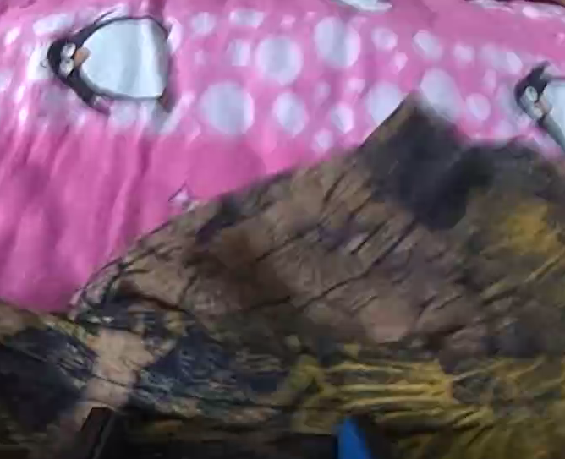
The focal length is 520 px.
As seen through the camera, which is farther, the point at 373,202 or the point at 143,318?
the point at 373,202

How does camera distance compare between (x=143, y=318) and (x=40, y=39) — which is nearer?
(x=143, y=318)

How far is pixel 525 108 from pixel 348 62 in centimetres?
7.7

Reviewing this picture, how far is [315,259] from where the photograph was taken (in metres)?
0.15

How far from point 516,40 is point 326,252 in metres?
0.16

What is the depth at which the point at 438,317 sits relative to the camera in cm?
14.0

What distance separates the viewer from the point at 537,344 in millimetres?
136

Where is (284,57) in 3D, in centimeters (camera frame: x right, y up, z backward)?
(0.2, 6.7, -19.4)

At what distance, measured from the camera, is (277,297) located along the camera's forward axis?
0.14 meters

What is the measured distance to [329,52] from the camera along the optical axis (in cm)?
19.6

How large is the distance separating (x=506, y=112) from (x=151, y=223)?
0.15 metres

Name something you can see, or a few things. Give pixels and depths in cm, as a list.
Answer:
- brown-and-yellow mottled garment (462, 306): 14.2 cm

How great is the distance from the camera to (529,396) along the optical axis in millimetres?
125

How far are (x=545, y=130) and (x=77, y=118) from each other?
0.18 meters

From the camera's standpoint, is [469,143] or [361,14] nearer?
[469,143]

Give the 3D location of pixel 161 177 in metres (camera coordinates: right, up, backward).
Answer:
(-0.041, 0.018, -0.171)

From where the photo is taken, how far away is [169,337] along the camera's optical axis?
11.5cm

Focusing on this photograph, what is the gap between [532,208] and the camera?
0.17 metres
